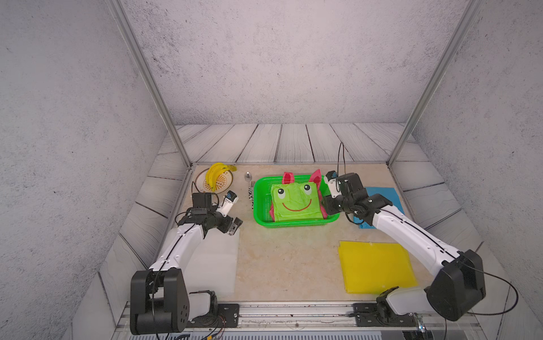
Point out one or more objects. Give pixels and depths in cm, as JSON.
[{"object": "cow pattern handle spoon", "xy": [248, 176], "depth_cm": 115.9}, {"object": "aluminium front rail", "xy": [328, 315], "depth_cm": 75.7}, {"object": "yellow banana bunch", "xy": [216, 169], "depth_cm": 112.3}]
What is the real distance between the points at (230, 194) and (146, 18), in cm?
68.1
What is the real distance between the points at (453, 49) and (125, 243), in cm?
139.3
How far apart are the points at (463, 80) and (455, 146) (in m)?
0.239
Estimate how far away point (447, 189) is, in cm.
85.9
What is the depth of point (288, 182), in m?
1.046
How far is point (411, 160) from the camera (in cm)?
108.6
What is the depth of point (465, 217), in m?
0.777
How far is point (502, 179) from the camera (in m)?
0.647
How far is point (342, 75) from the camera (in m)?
0.904
